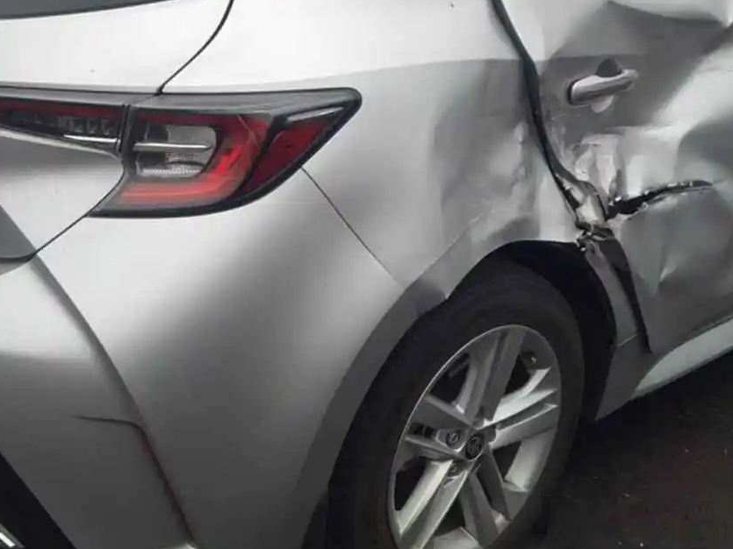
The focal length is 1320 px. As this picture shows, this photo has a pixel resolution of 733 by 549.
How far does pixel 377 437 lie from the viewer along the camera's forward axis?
2.36m

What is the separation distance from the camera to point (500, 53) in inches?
95.2

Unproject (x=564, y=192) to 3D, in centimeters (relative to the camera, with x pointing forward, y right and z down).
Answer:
(257, 38, -16)

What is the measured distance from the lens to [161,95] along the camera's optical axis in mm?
2070

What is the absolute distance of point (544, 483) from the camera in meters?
2.85

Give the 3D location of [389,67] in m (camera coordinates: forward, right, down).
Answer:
(2.23, 0.04, -0.35)

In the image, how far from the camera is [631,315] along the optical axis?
9.30 feet

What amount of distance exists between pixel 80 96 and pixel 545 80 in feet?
2.96

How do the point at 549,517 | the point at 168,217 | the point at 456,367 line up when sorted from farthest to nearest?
the point at 549,517 > the point at 456,367 > the point at 168,217

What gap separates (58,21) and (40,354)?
1.81 ft

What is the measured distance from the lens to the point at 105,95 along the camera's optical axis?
6.80 ft

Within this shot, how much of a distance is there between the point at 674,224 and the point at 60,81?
4.59 feet

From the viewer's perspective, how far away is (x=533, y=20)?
97.9 inches

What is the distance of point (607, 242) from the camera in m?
2.69

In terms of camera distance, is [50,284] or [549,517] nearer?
[50,284]

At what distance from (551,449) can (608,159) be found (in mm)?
631

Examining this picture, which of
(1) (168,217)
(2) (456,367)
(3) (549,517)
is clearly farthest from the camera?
(3) (549,517)

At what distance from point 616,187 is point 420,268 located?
61cm

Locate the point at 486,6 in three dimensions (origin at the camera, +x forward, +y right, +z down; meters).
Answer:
(2.43, 0.22, -0.50)

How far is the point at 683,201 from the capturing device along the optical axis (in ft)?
9.39

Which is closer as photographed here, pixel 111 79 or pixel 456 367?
pixel 111 79

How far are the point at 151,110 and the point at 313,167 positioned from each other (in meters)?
0.27

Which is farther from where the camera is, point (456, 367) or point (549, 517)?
point (549, 517)
